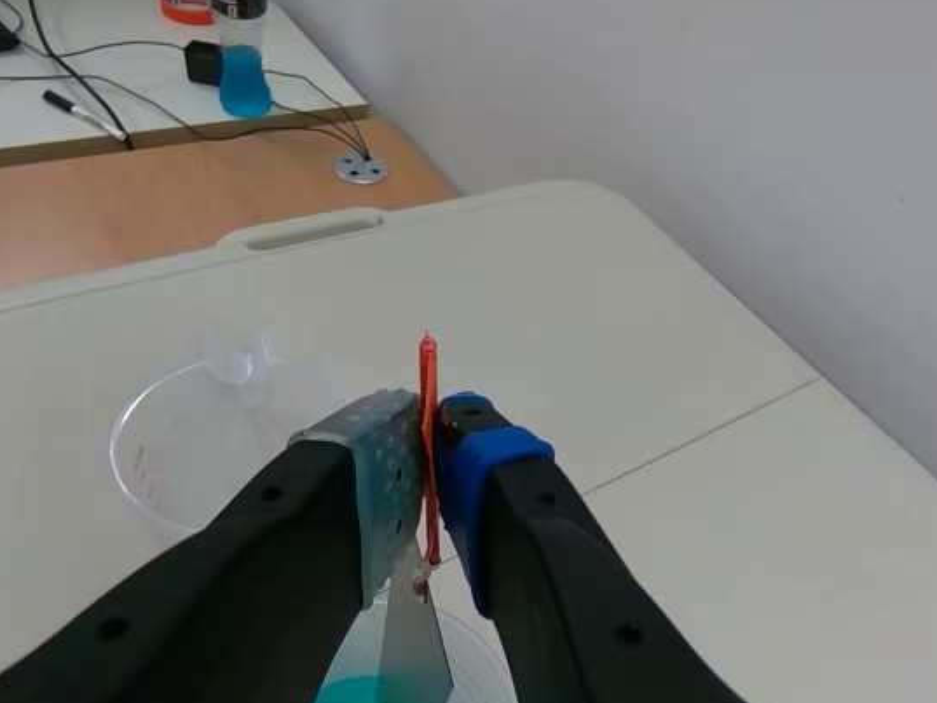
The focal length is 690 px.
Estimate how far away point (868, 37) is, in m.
0.477
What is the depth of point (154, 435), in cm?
28.8
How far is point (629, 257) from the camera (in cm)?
56.8
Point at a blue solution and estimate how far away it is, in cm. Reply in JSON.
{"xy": [246, 98], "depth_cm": 94.3}
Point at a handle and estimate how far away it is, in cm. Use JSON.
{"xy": [307, 229], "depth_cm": 51.6}
